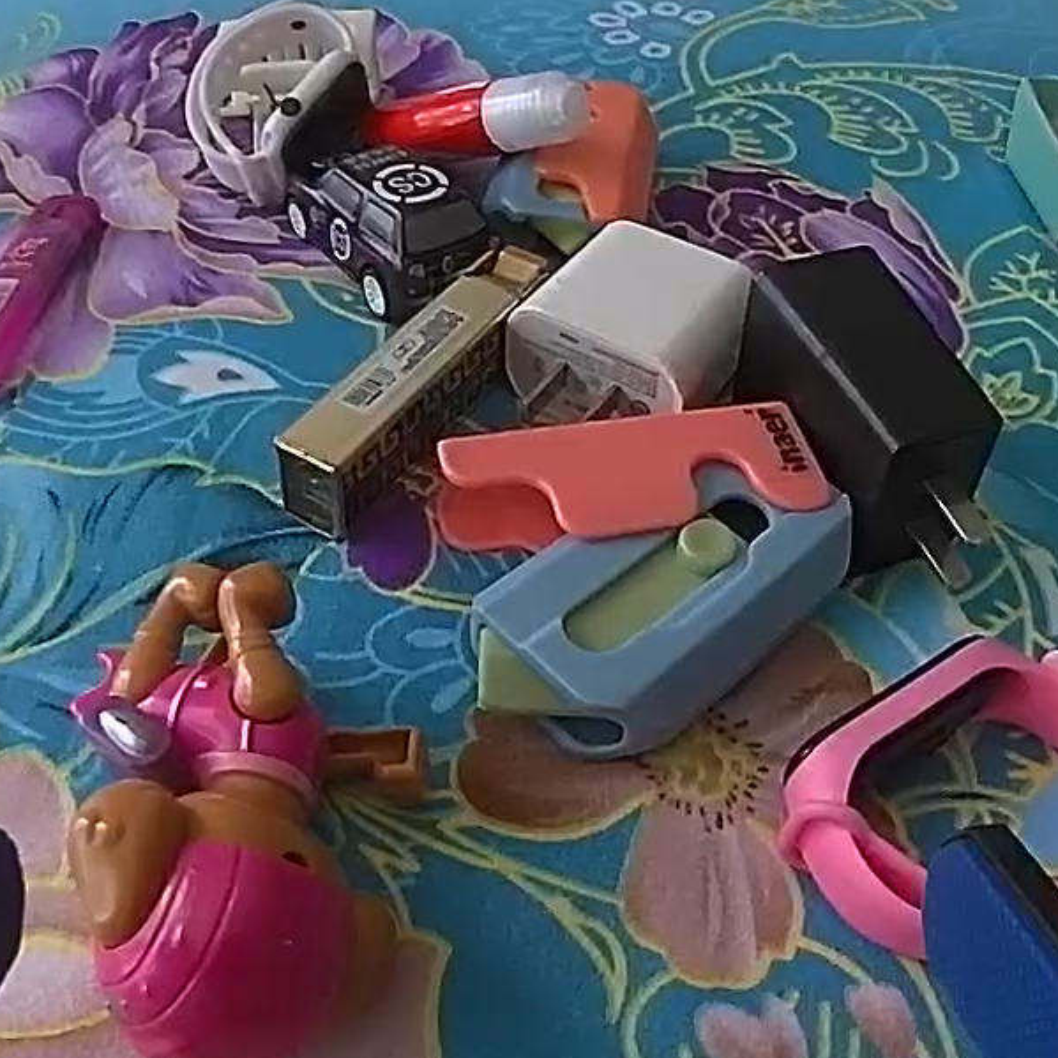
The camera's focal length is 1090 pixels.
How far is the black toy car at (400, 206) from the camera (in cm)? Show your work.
Physical size: about 3.3 cm
Edge pixels: (342, 266), (439, 168)
Size in pixels = sqrt((439 - 342)^2 + (266 - 168)^2) = 138 px
Depth = focal length * physical size / size in pixels = 1090 * 3.3 / 138 = 26.1 cm
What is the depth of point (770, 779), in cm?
17.1
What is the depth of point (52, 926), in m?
0.156
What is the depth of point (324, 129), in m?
0.280
